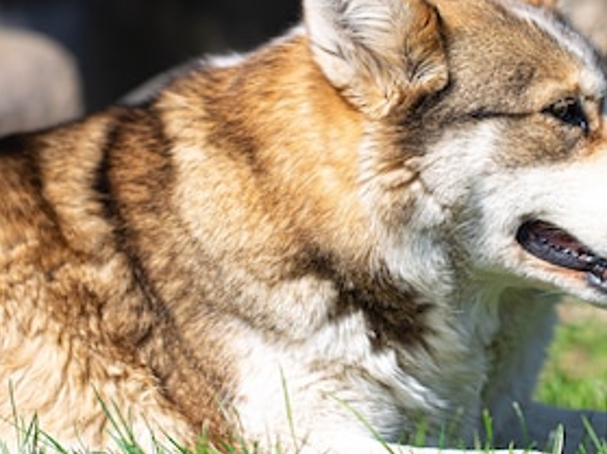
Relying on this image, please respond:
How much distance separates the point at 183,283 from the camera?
3.58 m

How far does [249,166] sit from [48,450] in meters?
0.88

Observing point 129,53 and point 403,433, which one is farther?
point 129,53

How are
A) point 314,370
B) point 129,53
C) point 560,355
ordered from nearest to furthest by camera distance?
point 314,370, point 560,355, point 129,53

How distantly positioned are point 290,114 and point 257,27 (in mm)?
6188

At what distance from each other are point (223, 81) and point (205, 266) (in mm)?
606

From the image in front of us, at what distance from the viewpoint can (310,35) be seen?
139 inches

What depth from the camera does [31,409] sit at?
3506 mm

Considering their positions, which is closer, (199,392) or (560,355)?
(199,392)

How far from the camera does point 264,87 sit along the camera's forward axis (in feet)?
12.1

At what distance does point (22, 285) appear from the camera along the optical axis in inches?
142

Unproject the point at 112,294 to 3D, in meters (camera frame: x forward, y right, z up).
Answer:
(3.60, -0.49, -0.17)

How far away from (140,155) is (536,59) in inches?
43.9

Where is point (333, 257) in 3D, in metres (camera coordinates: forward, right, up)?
(3.46, 0.08, -0.08)

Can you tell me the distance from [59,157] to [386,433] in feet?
4.00

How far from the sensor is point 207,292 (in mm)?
3551

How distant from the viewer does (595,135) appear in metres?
3.56

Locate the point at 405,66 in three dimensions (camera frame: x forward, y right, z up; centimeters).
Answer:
(347, 26, 41)

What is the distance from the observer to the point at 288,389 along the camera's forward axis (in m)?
3.41

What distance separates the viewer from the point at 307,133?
11.6 feet

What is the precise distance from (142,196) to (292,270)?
1.65 feet

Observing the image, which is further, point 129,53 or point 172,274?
point 129,53

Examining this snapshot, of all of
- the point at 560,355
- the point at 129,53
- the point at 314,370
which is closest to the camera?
the point at 314,370
